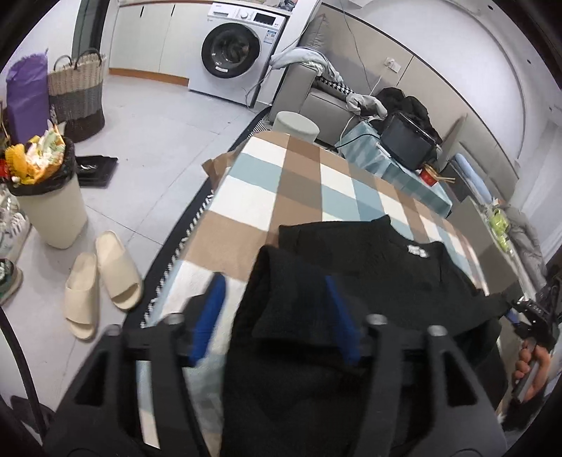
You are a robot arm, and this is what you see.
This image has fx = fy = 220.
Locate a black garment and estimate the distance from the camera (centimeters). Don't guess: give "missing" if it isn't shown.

(379, 266), 24.5 centimetres

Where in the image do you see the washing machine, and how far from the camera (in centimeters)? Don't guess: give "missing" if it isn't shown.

(235, 48), 142.3 centimetres

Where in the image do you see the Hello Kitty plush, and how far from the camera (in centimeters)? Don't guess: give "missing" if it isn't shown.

missing

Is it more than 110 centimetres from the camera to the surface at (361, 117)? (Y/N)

Y.

